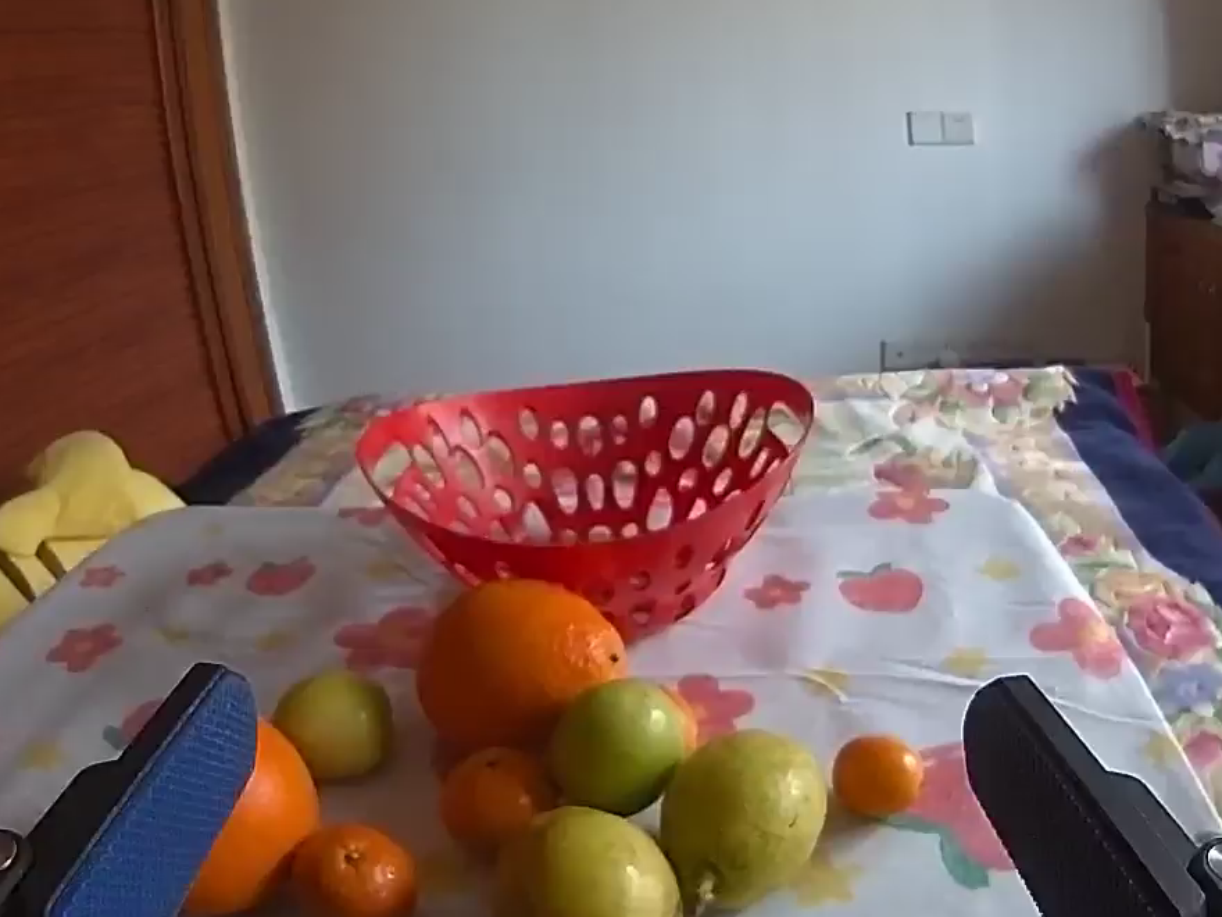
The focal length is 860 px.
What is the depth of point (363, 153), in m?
2.266
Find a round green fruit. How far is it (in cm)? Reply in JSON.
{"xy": [621, 744], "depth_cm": 29.0}
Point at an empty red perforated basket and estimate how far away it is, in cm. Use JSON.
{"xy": [586, 493], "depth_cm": 56.6}
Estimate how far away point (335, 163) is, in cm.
228.8
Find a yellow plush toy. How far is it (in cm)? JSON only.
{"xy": [38, 549], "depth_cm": 73.9}
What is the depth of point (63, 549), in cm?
74.7
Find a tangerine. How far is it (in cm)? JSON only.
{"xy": [881, 774], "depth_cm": 29.5}
